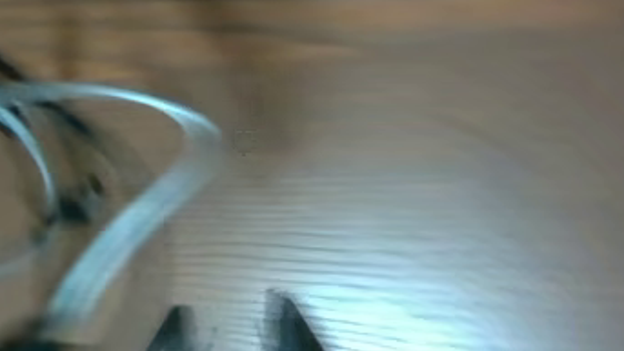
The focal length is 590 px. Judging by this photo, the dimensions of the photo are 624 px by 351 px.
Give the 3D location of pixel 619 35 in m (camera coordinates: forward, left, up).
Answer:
(0.221, -0.105, 0.049)

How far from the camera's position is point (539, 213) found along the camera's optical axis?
236 millimetres

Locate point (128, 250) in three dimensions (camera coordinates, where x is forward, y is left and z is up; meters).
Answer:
(0.303, 0.097, -0.040)

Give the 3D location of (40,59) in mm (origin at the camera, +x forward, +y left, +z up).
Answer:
(310, 152, 65)

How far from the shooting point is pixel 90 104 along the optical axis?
301mm

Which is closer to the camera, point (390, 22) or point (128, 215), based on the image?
point (390, 22)

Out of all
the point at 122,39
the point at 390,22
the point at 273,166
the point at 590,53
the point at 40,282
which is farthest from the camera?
the point at 40,282

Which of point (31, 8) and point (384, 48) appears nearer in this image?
point (384, 48)

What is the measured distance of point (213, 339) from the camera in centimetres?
29.1

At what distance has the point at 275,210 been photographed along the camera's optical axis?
27.2cm

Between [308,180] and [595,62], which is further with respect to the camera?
[308,180]

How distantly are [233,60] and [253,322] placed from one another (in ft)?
0.406

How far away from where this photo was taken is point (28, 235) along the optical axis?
12.89 inches

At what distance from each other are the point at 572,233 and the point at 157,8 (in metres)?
0.204

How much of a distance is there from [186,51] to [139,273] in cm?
11.8

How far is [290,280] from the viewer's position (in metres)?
0.274

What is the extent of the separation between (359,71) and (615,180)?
0.330 feet

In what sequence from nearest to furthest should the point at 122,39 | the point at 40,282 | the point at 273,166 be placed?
the point at 273,166
the point at 122,39
the point at 40,282

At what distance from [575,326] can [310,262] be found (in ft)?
0.340

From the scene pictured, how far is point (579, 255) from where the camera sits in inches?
9.19

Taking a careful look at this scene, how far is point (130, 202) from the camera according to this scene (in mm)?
299

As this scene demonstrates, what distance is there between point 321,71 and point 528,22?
0.081 meters

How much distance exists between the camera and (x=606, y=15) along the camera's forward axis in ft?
0.726
